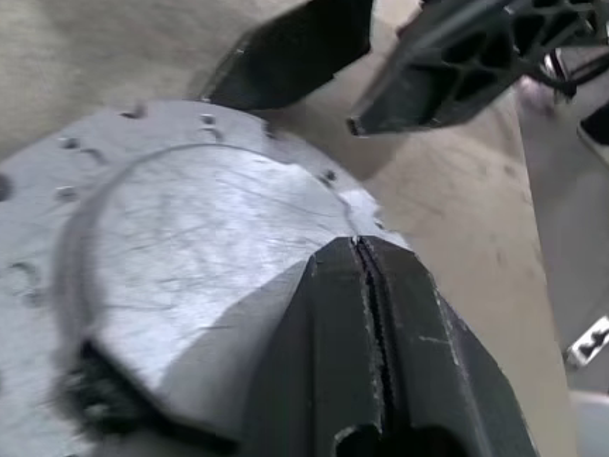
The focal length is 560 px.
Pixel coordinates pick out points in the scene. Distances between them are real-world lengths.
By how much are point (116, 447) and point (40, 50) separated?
12.6 centimetres

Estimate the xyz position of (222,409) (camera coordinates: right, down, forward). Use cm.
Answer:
(-1.2, 2.7, 8.2)

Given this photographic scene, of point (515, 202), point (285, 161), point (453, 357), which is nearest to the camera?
point (453, 357)

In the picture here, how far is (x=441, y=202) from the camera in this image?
201mm

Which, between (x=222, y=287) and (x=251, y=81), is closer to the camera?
(x=222, y=287)

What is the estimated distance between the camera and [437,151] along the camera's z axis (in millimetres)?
222

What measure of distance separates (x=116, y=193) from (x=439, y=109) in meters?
0.079

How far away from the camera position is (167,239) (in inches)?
3.78

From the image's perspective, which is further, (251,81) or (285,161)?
(251,81)

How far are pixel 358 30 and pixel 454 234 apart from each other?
78 mm

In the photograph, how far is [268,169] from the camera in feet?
0.388

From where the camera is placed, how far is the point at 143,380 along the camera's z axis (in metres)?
0.081

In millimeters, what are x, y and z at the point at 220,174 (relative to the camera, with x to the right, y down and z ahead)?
(-17, -11, 111)

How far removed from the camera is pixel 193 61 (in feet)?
0.612

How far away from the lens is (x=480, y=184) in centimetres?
22.1

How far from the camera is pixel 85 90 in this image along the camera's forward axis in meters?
0.157

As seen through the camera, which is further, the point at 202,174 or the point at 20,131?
the point at 20,131

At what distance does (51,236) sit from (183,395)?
1.42 inches

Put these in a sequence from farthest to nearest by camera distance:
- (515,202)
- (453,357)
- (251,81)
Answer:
1. (515,202)
2. (251,81)
3. (453,357)

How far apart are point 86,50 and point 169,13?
4.2 cm

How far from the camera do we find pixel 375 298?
0.079 meters

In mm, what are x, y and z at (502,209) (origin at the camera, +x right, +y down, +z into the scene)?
(78, -7, 217)

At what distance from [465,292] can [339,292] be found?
4.33 inches
